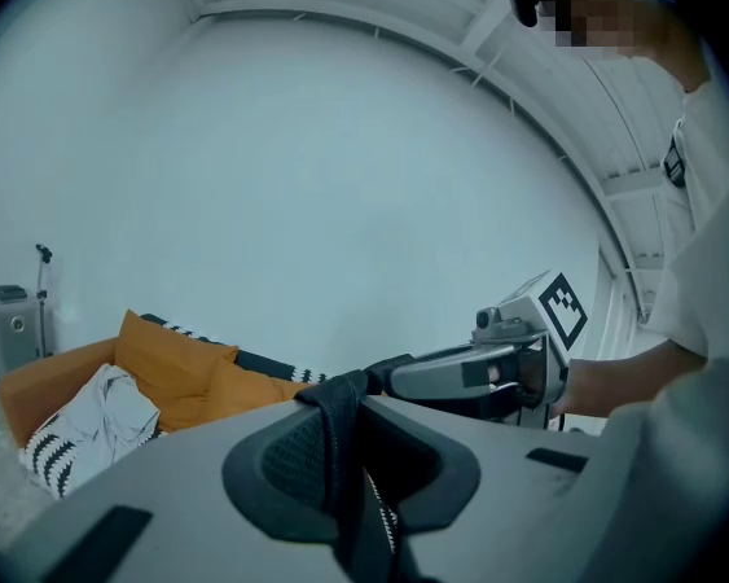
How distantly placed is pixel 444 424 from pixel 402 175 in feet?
3.490

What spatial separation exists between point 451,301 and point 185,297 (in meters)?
1.284

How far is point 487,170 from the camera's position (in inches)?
41.30

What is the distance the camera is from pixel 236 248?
74.2cm

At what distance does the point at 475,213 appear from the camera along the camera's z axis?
1.021 meters

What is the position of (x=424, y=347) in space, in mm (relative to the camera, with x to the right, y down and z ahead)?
(302, 281, 951)

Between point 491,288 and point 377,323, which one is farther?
point 491,288

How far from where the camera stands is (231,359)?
0.608 metres

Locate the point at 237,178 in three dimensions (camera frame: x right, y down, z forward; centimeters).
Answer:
(-56.6, -52.9, 72.7)

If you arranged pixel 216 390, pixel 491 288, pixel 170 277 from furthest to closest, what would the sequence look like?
1. pixel 491 288
2. pixel 170 277
3. pixel 216 390

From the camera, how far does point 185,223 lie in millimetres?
672

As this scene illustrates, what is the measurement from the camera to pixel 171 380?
463 mm

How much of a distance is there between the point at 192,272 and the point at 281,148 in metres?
0.710

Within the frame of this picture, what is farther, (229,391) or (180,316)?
(180,316)

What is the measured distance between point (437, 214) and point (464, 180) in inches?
12.54

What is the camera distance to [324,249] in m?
0.830

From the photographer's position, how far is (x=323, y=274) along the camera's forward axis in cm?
83.0

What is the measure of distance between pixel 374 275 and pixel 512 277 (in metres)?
0.913

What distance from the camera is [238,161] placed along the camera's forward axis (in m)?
0.723

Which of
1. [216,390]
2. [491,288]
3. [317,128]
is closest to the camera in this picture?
[216,390]

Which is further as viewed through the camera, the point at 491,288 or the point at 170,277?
the point at 491,288

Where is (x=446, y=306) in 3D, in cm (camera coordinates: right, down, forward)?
(41.8, 7.4, 97.5)

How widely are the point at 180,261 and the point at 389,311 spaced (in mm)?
995
